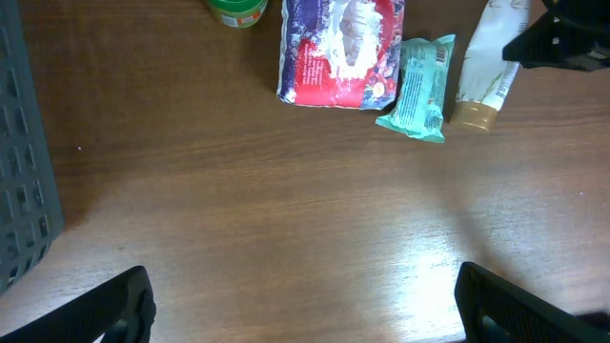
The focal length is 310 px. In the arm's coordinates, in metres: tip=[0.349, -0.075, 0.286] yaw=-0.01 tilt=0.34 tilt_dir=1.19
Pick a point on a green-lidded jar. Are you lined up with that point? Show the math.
Green-lidded jar: pixel (238, 13)
Spot straight below the gripper: (275, 166)
Error right in the picture ≈ -0.037 m
Error up in the picture ≈ 0.156 m
Picture right, in the arm's axes = (cos(yaw), sin(yaw)) = (cos(-0.01), sin(-0.01)) = (1.000, -0.010)
Picture up, in the arm's axes = (-sin(yaw), cos(yaw)) = (0.010, 1.000)
Move = error right × picture right + error up × picture up = -0.037 × (1.000, -0.010) + 0.156 × (0.010, 1.000) = (-0.035, 0.156) m
Target = tip + move = (0.349, -0.075) + (-0.035, 0.156) = (0.314, 0.081) m
Distance to move = √((-0.035)² + 0.156²) = 0.160 m
Lined up (within 0.02 m)? 0.160 ≥ 0.02, so no
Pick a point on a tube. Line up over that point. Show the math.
Tube: pixel (488, 72)
Spot straight below the gripper: (275, 166)
Error right in the picture ≈ 0.242 m
Error up in the picture ≈ 0.113 m
Picture right, in the arm's axes = (cos(yaw), sin(yaw)) = (cos(-0.01), sin(-0.01)) = (1.000, -0.010)
Picture up, in the arm's axes = (-sin(yaw), cos(yaw)) = (0.010, 1.000)
Move = error right × picture right + error up × picture up = 0.242 × (1.000, -0.010) + 0.113 × (0.010, 1.000) = (0.243, 0.111) m
Target = tip + move = (0.349, -0.075) + (0.243, 0.111) = (0.592, 0.036) m
Distance to move = √(0.243² + 0.111²) = 0.267 m
Lined up already (within 0.02 m)? 0.267 ≥ 0.02, so no
